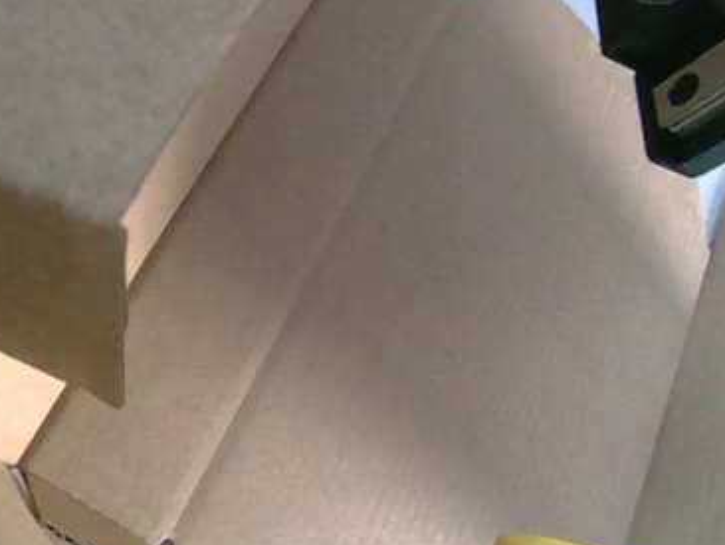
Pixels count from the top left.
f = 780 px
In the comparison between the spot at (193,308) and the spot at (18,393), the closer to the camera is the spot at (18,393).
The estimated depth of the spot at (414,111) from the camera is ten inches.
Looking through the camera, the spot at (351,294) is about nine inches away.
